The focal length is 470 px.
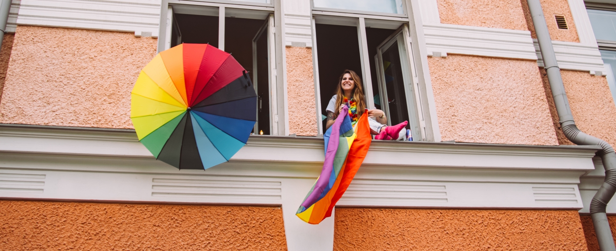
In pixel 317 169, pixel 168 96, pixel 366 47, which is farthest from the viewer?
pixel 366 47

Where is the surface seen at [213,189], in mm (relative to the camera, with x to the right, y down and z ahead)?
(-793, 537, 3932)

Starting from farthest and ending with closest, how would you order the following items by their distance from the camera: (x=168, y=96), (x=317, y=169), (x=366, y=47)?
1. (x=366, y=47)
2. (x=317, y=169)
3. (x=168, y=96)

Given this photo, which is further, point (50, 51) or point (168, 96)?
point (50, 51)

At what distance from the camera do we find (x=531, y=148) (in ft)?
14.6

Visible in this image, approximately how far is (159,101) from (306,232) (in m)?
1.59

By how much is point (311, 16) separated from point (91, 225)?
9.41 ft

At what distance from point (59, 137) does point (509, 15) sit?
189 inches

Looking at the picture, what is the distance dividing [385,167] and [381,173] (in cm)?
7

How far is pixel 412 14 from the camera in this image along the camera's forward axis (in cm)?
526

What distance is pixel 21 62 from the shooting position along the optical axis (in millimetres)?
4141

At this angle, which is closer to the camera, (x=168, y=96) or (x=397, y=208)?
(x=168, y=96)

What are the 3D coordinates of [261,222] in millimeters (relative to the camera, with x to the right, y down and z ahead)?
(-388, 811, 3889)

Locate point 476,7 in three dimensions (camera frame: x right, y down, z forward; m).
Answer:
(1.93, -1.35, 5.34)

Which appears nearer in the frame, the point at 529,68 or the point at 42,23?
the point at 42,23

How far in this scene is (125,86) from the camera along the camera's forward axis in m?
4.22

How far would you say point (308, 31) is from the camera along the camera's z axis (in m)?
4.83

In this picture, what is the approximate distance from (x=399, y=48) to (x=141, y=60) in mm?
2781

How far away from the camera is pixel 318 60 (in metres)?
7.95

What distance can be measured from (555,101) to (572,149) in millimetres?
821

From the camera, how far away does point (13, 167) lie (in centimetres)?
372

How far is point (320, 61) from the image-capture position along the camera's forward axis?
786 cm

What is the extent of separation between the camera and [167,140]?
3439 mm
